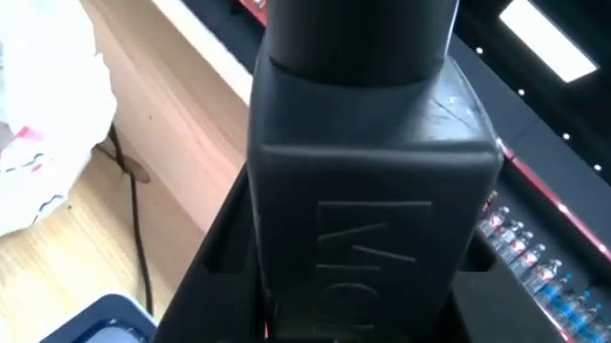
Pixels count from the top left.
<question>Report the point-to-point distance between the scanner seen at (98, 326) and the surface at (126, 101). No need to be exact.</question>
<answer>Taking depth into account, the scanner seen at (98, 326) and the surface at (126, 101) are 402 millimetres apart.</answer>
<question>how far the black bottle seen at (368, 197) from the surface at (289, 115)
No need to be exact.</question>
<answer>The surface at (289, 115) lies at a distance from the black bottle seen at (368, 197) of about 17 millimetres.</answer>
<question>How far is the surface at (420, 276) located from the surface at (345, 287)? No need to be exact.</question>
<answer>The real-world distance between the surface at (420, 276) and the surface at (345, 287) is approximately 13 millimetres.</answer>
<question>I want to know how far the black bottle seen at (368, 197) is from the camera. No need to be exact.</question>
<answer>The z-distance from the camera to the black bottle seen at (368, 197) is 57 millimetres.</answer>
